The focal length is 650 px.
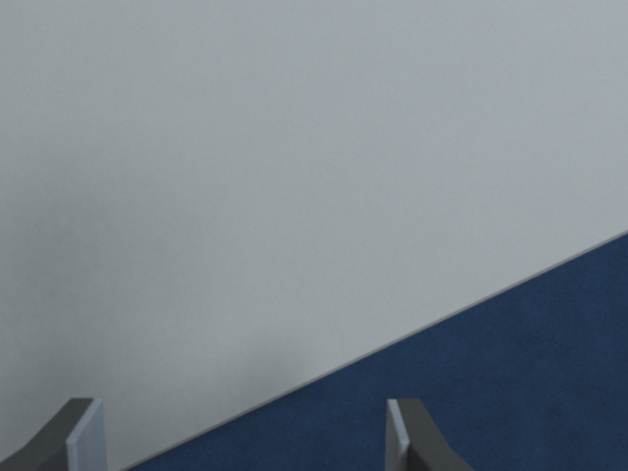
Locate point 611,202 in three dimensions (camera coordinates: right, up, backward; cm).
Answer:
(10.2, 1.1, -22.6)

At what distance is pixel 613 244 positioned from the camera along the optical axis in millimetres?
1192

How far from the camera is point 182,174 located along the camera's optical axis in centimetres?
22.1

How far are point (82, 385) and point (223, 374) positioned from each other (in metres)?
0.052

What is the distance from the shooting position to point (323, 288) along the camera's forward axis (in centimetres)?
23.0

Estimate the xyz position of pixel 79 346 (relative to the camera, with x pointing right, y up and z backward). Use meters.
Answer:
(-0.084, -0.040, -0.233)

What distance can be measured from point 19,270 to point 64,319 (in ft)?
0.076

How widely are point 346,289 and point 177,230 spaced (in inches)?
2.48

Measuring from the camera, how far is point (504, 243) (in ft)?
0.748

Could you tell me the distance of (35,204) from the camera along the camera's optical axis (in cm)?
22.2

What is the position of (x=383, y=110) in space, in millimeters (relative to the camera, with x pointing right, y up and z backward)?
(23, 42, -218)

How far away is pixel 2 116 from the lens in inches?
8.49

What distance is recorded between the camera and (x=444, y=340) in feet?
4.021

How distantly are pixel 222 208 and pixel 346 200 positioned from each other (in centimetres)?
4.3

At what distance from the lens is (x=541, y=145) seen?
0.725 feet

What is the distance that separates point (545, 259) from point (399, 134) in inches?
2.66

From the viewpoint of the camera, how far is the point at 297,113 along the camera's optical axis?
217 millimetres
